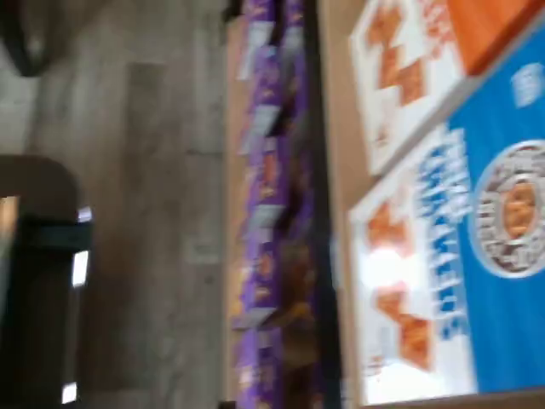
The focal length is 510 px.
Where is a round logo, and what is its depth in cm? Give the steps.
Position in the image: (507, 221)
Opposite edges: (507, 147), (507, 277)
Span in the image = 277 - 147 = 130 px
True span ≈ 5.7 cm
Distance = focal length · true span / span in the image = 510 · 5.7 / 130 = 22.4 cm
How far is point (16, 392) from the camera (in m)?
0.650
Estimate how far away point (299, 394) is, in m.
0.927
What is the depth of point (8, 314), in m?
0.673
